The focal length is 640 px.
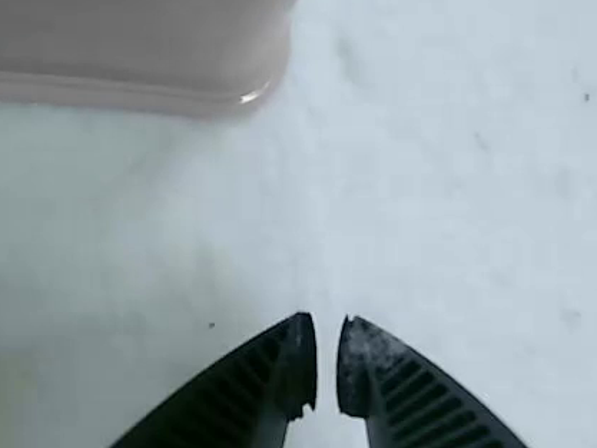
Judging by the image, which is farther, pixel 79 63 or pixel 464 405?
pixel 79 63

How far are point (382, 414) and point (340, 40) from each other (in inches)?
4.41

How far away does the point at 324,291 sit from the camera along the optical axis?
0.533ft

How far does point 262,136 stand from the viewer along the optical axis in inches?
6.65

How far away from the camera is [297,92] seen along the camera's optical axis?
0.174 meters

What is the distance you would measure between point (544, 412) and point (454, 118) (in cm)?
8.5

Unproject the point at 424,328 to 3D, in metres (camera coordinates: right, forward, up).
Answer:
(0.033, 0.166, -0.027)

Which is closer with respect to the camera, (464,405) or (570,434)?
(464,405)

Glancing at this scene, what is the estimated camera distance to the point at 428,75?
7.17 inches

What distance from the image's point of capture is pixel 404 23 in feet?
0.606

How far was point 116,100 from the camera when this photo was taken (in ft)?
0.532

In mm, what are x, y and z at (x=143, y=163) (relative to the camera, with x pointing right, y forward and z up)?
(-37, 161, 14)

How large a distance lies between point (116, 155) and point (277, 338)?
0.214 ft

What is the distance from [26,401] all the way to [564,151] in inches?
6.03

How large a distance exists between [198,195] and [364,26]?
67 millimetres

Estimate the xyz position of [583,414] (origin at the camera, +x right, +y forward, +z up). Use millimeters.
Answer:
(79, 169, -53)

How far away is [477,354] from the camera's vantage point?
0.167 m

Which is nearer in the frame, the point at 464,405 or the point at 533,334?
the point at 464,405

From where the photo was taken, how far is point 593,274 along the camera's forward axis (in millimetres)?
178

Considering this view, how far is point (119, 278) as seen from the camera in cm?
15.3

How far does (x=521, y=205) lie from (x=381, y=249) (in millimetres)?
44
